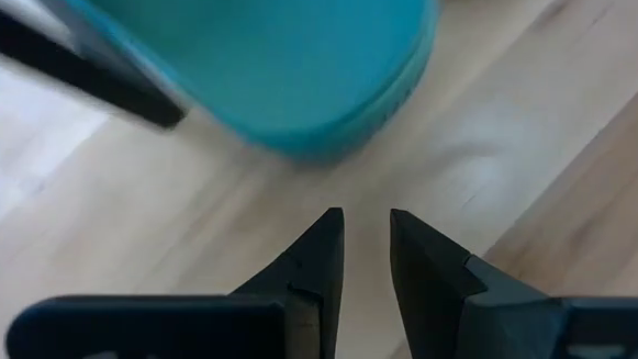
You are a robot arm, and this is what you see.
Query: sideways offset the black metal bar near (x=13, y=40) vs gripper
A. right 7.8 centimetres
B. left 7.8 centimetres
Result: B.
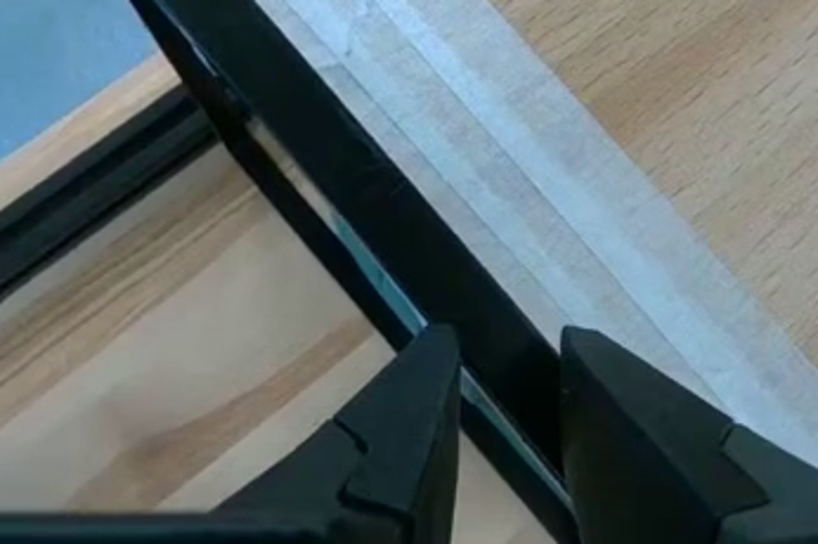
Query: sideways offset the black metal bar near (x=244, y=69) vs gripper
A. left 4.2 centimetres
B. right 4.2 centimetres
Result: A.
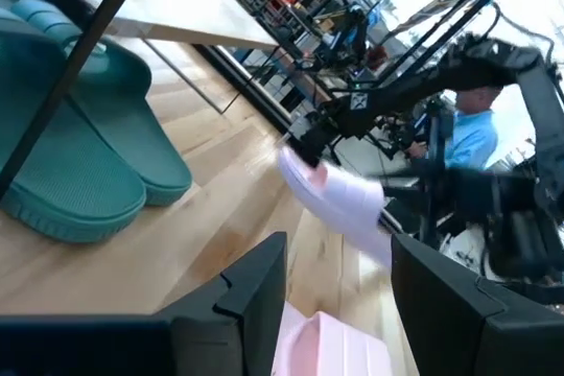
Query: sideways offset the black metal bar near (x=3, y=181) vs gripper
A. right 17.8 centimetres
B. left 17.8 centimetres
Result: B.
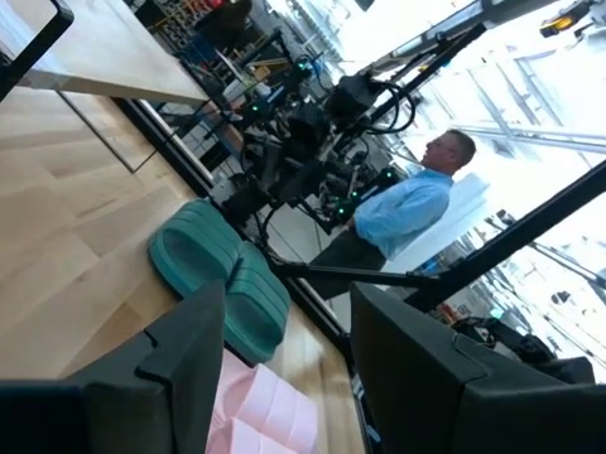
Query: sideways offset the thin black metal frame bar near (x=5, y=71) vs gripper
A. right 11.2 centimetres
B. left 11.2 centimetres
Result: B.
